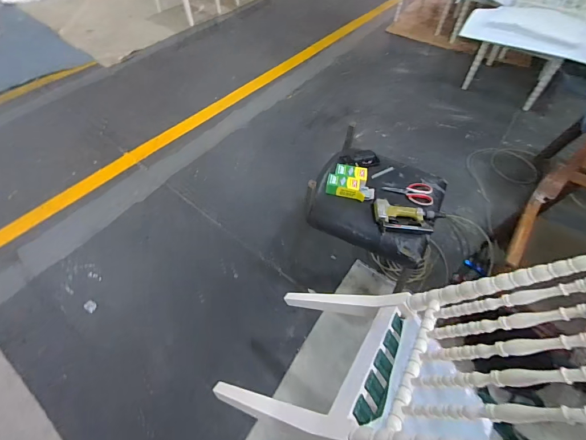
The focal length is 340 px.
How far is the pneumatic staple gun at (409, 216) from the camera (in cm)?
124.1
